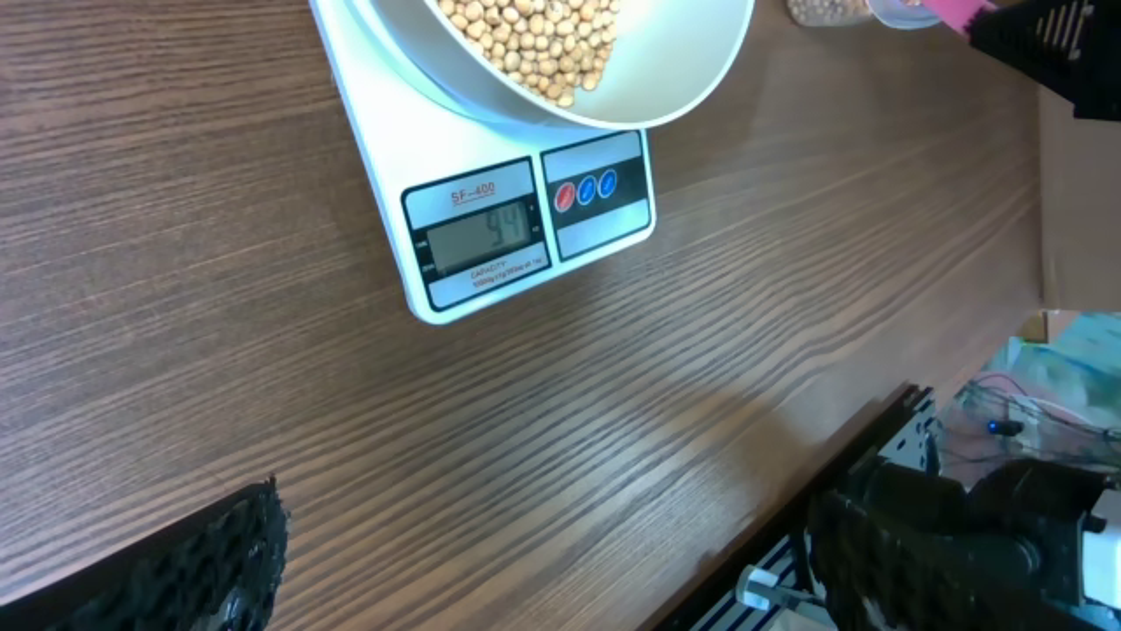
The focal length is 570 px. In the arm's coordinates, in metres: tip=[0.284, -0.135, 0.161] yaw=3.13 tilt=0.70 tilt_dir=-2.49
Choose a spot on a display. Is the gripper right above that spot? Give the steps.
Display: pixel (487, 233)
Where the gripper would land: (330, 375)
Offset right in the image ~ 0.065 m
Offset up in the image ~ 0.063 m
Image right, in the arm's axes = (cos(yaw), sin(yaw)) = (cos(3.13), sin(3.13)) = (-1.000, 0.012)
Image up, in the arm's axes = (-sin(yaw), cos(yaw)) = (-0.012, -1.000)
Move = offset right * image right + offset up * image up = 0.065 * (-1.000, 0.012) + 0.063 * (-0.012, -1.000) = (-0.066, -0.062) m
Target = tip + move = (0.284, -0.135) + (-0.066, -0.062) = (0.218, -0.197) m
Length of the move = sqrt((-0.066)**2 + (-0.062)**2) = 0.091 m
Lined up (within 0.02 m)? 0.091 >= 0.02, so no
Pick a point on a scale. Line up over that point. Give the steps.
Scale: pixel (515, 200)
Where the gripper would land: (330, 375)
Offset right in the image ~ 0.079 m
Offset up in the image ~ 0.079 m
Image right, in the arm's axes = (cos(yaw), sin(yaw)) = (cos(3.13), sin(3.13)) = (-1.000, 0.012)
Image up, in the arm's axes = (-sin(yaw), cos(yaw)) = (-0.012, -1.000)
Move = offset right * image right + offset up * image up = 0.079 * (-1.000, 0.012) + 0.079 * (-0.012, -1.000) = (-0.080, -0.078) m
Target = tip + move = (0.284, -0.135) + (-0.080, -0.078) = (0.204, -0.213) m
Length of the move = sqrt((-0.080)**2 + (-0.078)**2) = 0.112 m
Lined up already (within 0.02 m)? 0.112 >= 0.02, so no
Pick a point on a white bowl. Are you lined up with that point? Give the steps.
White bowl: pixel (678, 42)
Where the gripper would land: (330, 375)
Offset right in the image ~ 0.126 m
Offset up in the image ~ 0.144 m
Image right, in the arm's axes = (cos(yaw), sin(yaw)) = (cos(3.13), sin(3.13)) = (-1.000, 0.012)
Image up, in the arm's axes = (-sin(yaw), cos(yaw)) = (-0.012, -1.000)
Move = offset right * image right + offset up * image up = 0.126 * (-1.000, 0.012) + 0.144 * (-0.012, -1.000) = (-0.128, -0.142) m
Target = tip + move = (0.284, -0.135) + (-0.128, -0.142) = (0.156, -0.277) m
Length of the move = sqrt((-0.128)**2 + (-0.142)**2) = 0.191 m
Lined up (within 0.02 m)? 0.191 >= 0.02, so no
